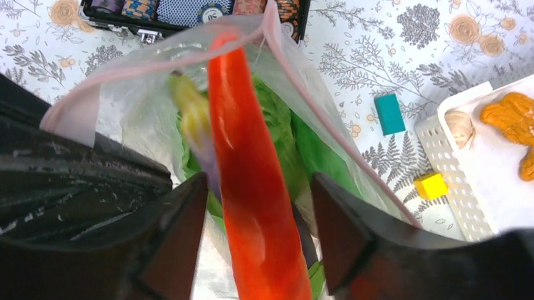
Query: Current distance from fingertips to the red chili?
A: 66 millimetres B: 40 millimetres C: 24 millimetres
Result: B
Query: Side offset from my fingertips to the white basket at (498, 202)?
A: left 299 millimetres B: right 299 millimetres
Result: B
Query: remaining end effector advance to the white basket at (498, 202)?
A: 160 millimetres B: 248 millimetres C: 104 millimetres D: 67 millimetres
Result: C
